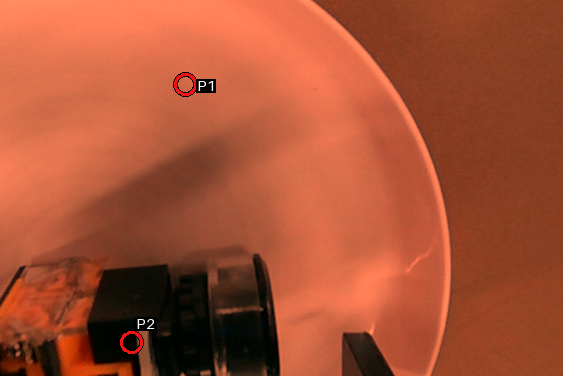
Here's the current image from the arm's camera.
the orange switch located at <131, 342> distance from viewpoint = 12.2 cm
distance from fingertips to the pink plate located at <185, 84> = 7.9 cm
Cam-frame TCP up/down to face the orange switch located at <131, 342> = up
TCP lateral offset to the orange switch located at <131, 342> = 0.8 cm to the left
